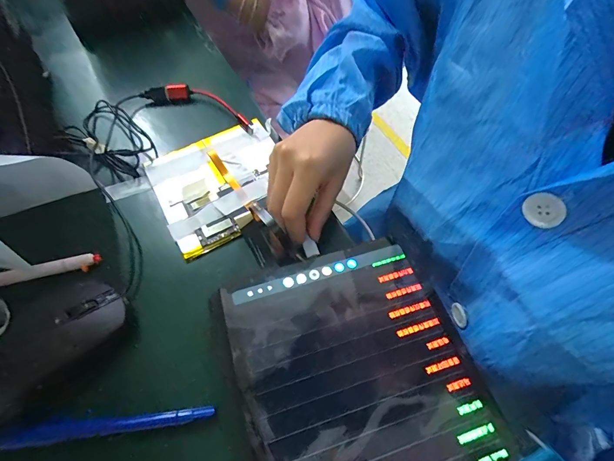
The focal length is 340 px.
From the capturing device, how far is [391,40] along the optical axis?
34.3 cm

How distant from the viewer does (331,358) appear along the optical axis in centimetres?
22.9

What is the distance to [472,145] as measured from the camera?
0.228 metres

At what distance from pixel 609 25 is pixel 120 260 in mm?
346

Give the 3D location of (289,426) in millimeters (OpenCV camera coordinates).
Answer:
(-10, 119, 208)

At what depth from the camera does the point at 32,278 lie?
0.285 m

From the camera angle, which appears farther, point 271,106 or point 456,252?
point 271,106

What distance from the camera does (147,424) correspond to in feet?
0.748

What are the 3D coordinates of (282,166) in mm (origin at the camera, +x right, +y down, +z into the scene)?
(-18, -48, 257)

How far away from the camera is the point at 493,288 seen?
221 millimetres

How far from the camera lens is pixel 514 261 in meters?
0.203

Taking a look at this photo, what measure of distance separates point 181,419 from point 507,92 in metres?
0.290

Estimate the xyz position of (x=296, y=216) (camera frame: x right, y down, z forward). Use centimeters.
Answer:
(-0.8, -1.1, 25.4)

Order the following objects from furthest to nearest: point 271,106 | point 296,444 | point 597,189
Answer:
point 271,106 → point 296,444 → point 597,189

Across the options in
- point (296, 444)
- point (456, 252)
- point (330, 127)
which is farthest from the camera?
point (330, 127)

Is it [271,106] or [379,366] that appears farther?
[271,106]

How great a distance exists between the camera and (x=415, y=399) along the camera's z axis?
0.706ft

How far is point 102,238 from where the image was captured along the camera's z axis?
298mm

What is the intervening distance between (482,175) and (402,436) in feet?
0.559

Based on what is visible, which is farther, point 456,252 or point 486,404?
point 456,252

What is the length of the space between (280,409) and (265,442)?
19mm

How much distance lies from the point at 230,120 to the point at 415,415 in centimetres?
35.9

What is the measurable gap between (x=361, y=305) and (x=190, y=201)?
0.185m
